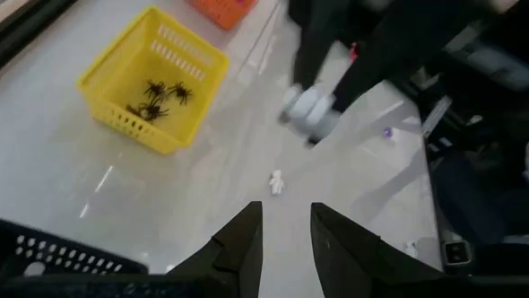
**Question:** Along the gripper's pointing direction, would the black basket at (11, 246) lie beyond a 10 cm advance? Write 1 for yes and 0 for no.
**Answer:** 0

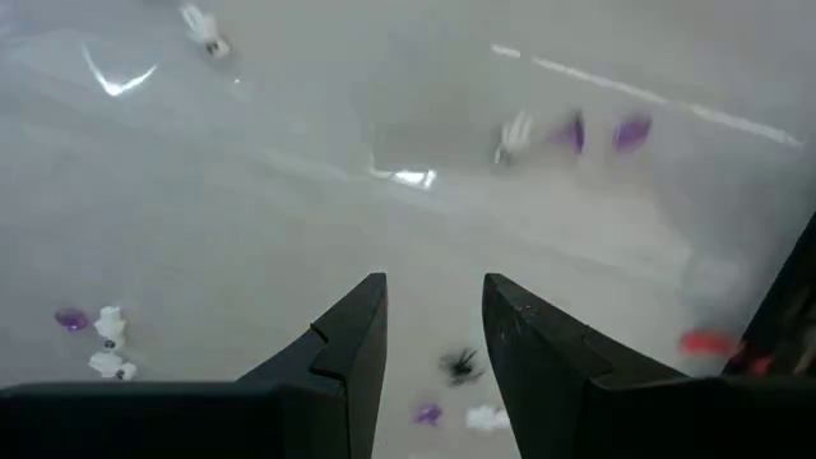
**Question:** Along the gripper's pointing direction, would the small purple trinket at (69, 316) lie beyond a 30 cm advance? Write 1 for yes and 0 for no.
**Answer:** 0

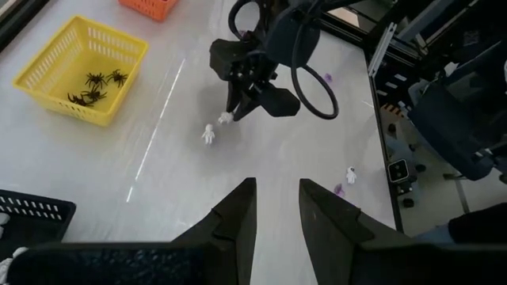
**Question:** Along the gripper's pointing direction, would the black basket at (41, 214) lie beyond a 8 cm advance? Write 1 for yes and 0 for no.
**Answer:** 1

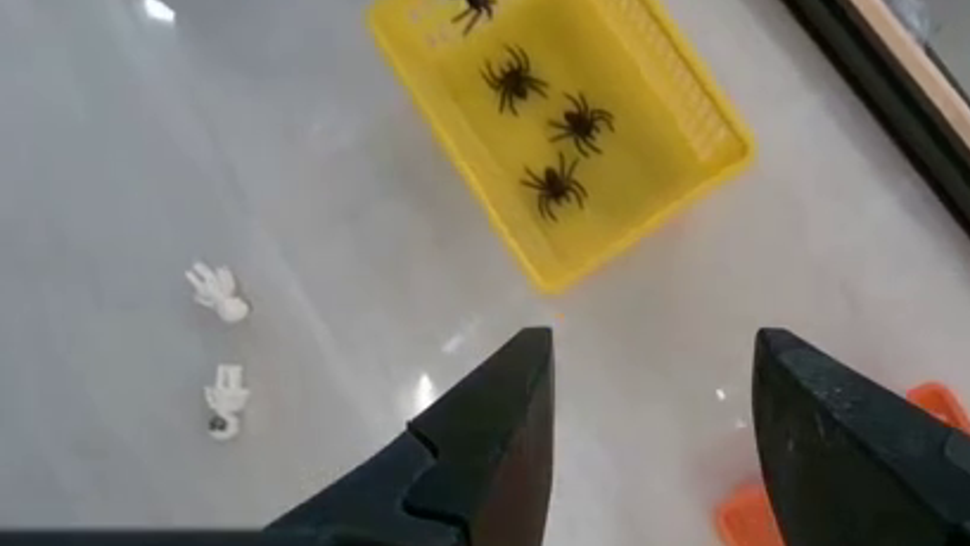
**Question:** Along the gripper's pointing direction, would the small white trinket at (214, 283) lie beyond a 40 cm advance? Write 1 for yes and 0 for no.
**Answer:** 0

